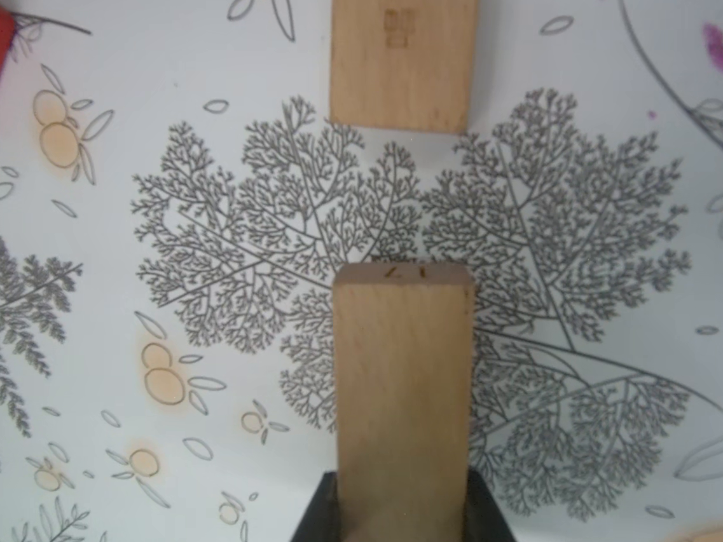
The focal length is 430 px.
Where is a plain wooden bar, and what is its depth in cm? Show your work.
Location: (404, 307)
Edge pixels: (337, 446), (467, 446)
Apparent size = 467 - 337 = 130 px
True size: about 2.5 cm
Distance from the camera = focal length * true size / apparent size = 430 * 2.5 / 130 = 8.3 cm
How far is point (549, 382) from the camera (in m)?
0.10
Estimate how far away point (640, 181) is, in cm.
8.5
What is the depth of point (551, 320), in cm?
9.3
